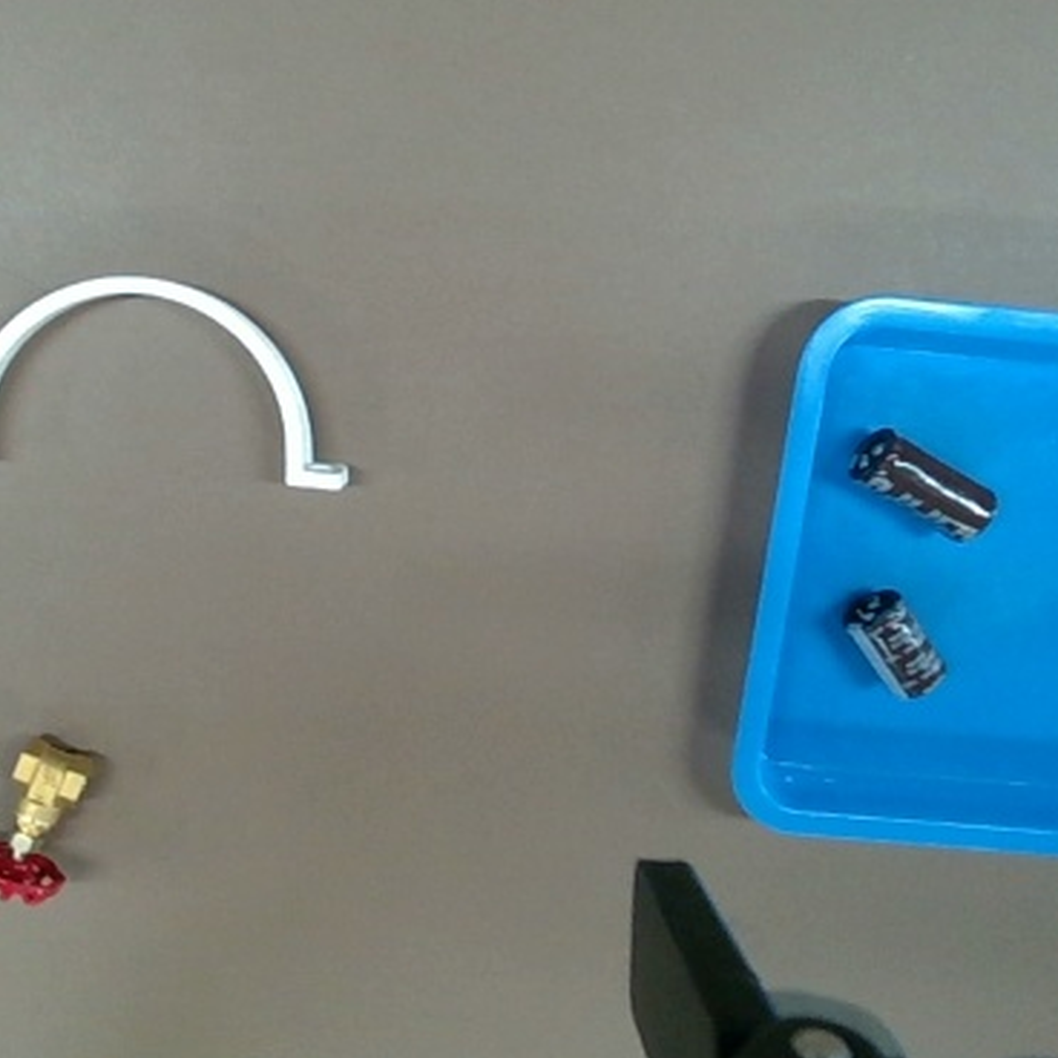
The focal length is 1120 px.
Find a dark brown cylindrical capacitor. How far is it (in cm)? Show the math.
Pixel: (898, 470)
Edge pixels: (859, 446), (987, 523)
Apparent size = sqrt((987 - 859)^2 + (523 - 446)^2) = 149 px
True size ≈ 6.7 cm
Depth = focal length * true size / apparent size = 1120 * 6.7 / 149 = 50.4 cm
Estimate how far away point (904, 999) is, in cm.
60.1
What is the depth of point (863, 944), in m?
0.595
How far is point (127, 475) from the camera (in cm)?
54.3
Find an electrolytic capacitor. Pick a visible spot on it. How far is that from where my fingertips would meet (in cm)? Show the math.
Where the fingertips would meet: pixel (304, 919), depth ≈ 16.4 cm
Electrolytic capacitor: pixel (878, 622), depth ≈ 53.0 cm
Forward = object depth - fingertip depth = 53.0 - 16.4 = 36.6 cm
Right of the fingertips ≈ 25.1 cm
Down from the fingertips ≈ -0.3 cm
Straight-line distance = sqrt(forward^2 + right^2 + down^2) = sqrt(36.6^2 + 25.1^2 + (-0.3)^2) = 44.4 cm
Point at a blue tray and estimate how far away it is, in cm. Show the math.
Pixel: (1050, 746)
Edge pixels: (1006, 850), (1049, 314)
Apparent size = sqrt((1049 - 1006)^2 + (850 - 314)^2) = 538 px
True size ≈ 26.2 cm
Depth = focal length * true size / apparent size = 1120 * 26.2 / 538 = 54.5 cm
